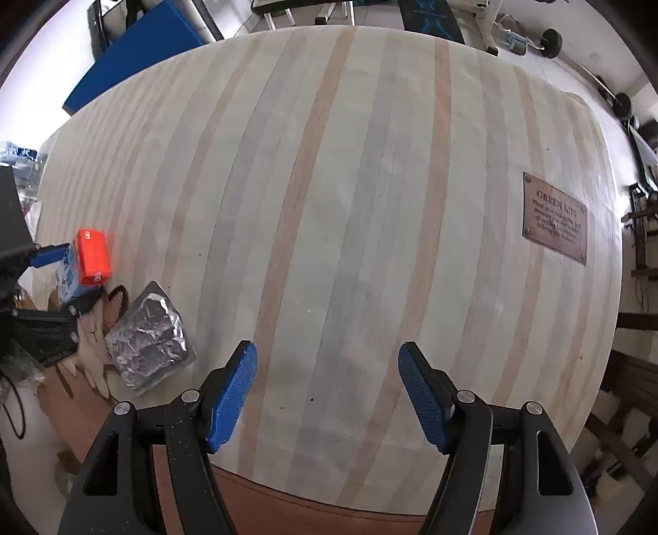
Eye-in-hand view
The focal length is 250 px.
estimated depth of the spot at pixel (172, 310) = 175 mm
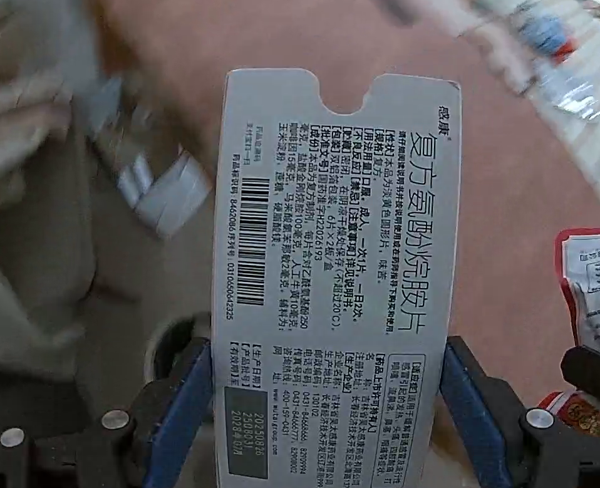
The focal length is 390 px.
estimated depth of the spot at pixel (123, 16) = 299 mm
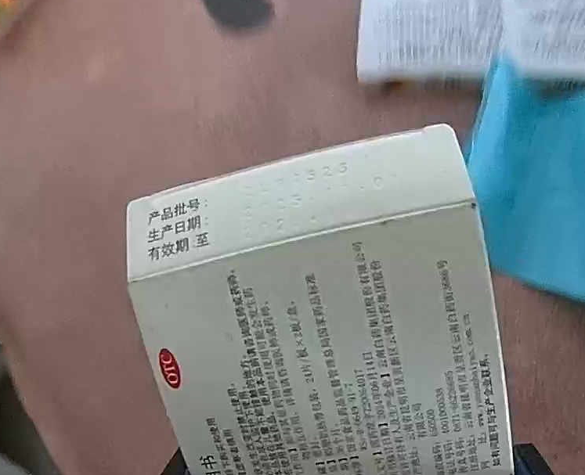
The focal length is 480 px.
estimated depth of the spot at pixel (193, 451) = 91 mm
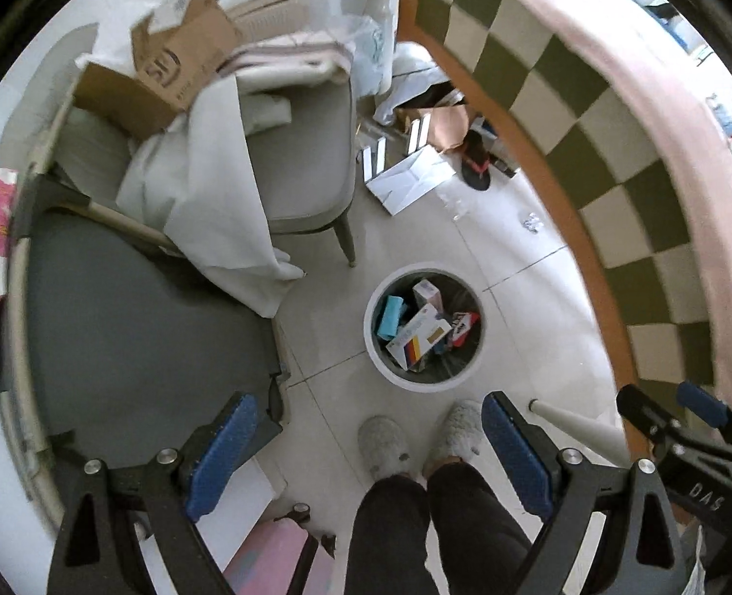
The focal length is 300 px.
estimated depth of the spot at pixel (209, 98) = 270 mm
